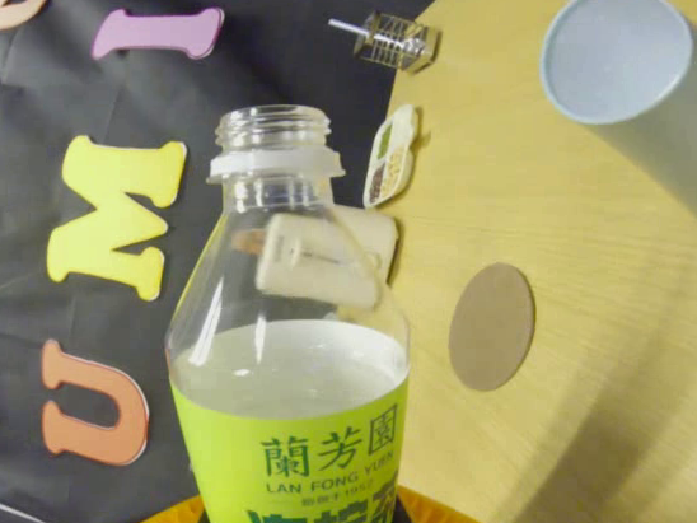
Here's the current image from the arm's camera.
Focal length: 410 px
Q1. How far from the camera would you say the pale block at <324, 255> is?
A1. Close to 9.5 centimetres.

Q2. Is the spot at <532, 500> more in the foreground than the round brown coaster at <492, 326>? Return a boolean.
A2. true

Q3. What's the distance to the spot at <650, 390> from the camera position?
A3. Looks like 15.0 centimetres.

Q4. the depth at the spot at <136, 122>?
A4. That's 69.3 centimetres.

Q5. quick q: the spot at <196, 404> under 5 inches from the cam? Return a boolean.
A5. true

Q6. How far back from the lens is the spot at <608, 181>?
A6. 22.5 centimetres.

